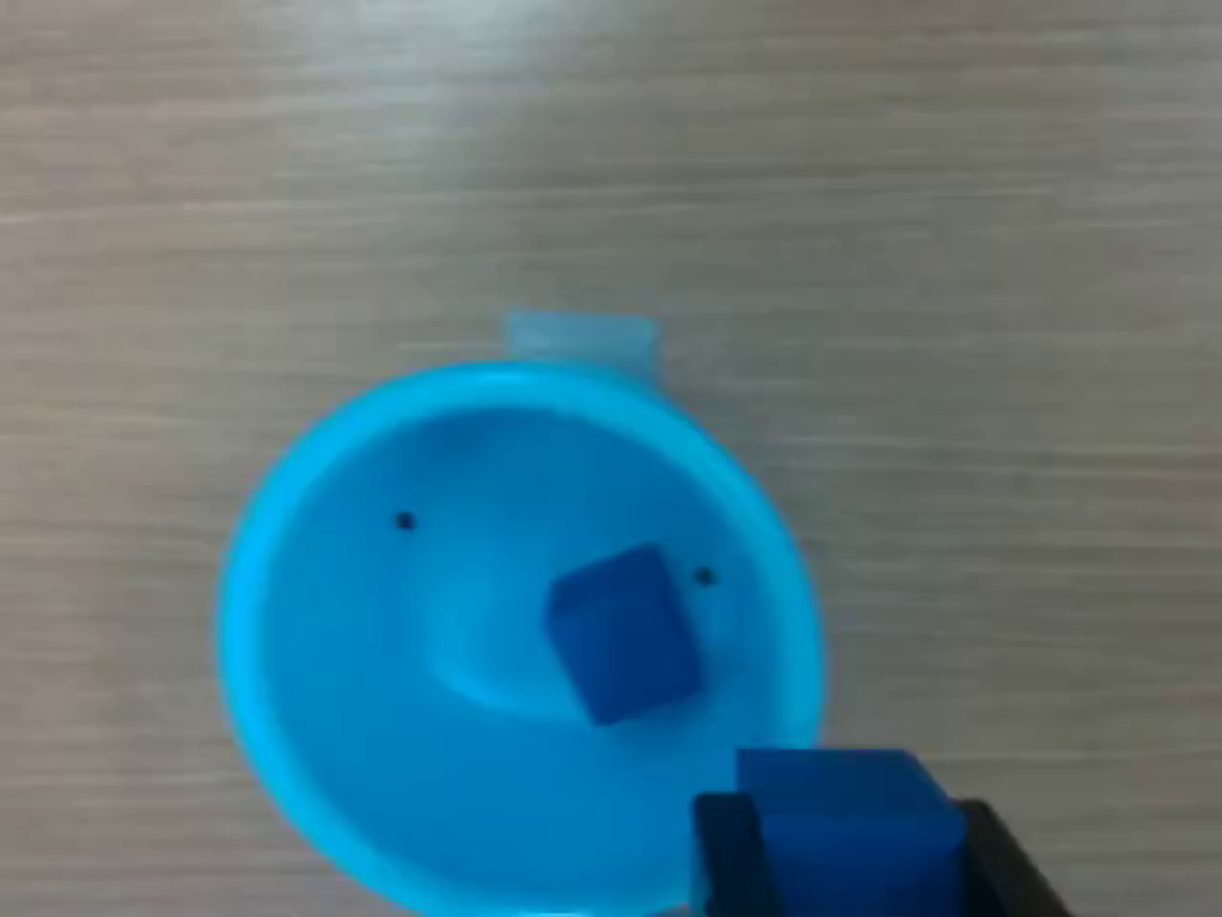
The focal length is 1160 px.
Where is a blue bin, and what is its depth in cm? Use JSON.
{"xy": [413, 725], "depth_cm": 24.6}
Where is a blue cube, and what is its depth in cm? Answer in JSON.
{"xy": [617, 629], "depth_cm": 23.2}
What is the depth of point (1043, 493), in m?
0.256
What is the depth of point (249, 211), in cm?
25.2
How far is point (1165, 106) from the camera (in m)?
0.236
